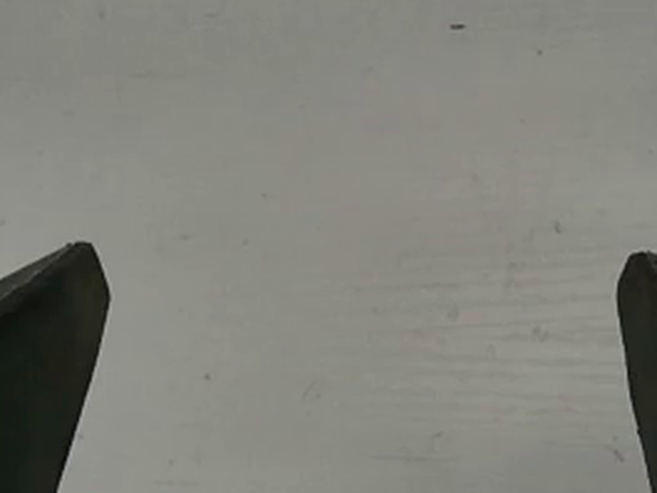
- Give me the depth of the spot at (330,256). (in millimetres)
- 300 mm from the camera.
- Could you estimate how far the spot at (135,87) is from the camera, in millimetres?
- That's 332 mm.
- I'd like the distance from the camera to the spot at (405,353). (in millimetres)
- Roughly 287 mm from the viewpoint.
- How far are the spot at (239,338) and the spot at (578,310) from each other, in millimetres?
- Just about 102 mm.
- Compute the depth of the spot at (497,357) in camera coordinates. (in millimetres)
- Estimated at 279 mm.
- Give me the range from the camera to the spot at (534,348). (in millimetres)
- Somewhere near 277 mm.
